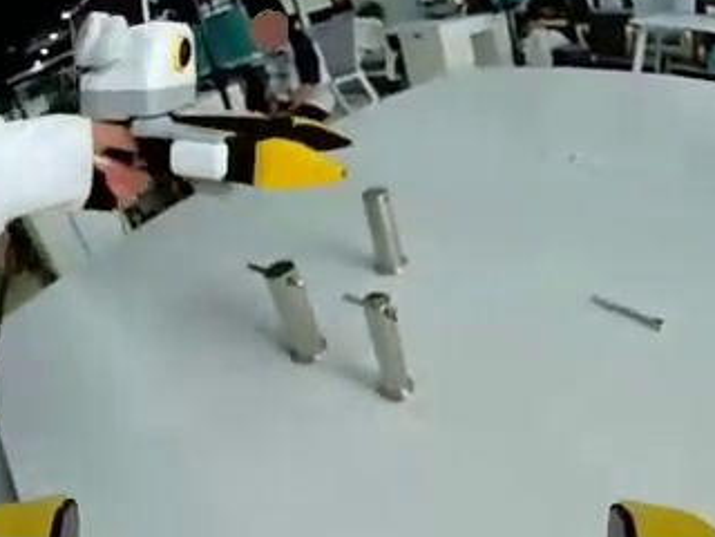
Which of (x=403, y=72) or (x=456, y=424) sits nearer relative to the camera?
(x=456, y=424)

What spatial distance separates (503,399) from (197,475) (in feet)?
0.554

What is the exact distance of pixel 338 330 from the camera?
31.8cm

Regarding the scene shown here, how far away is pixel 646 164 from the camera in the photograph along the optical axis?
1.444ft

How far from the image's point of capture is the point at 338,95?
247.9 cm

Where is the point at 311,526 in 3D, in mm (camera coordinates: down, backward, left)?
(117, -192, 19)

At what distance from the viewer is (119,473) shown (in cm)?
23.8

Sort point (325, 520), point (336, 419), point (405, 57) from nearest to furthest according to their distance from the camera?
point (325, 520) < point (336, 419) < point (405, 57)

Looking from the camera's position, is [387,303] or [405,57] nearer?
[387,303]

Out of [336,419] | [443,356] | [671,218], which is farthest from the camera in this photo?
[671,218]

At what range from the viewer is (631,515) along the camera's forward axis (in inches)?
3.29

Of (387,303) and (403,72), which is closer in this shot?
(387,303)

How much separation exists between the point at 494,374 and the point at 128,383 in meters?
0.255

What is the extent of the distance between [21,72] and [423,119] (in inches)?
195.64

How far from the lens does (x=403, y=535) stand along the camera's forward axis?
17.9cm

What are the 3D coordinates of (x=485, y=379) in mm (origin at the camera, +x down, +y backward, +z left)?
(59, -248, -71)

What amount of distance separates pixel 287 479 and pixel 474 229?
26.1cm

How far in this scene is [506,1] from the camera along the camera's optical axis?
352.5 centimetres

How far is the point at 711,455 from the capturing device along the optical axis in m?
0.164

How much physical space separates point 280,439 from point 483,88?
2.770ft

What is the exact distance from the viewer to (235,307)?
37.3cm

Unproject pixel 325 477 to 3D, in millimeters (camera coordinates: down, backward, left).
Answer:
(102, -215, 15)

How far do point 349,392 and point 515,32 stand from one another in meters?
4.220
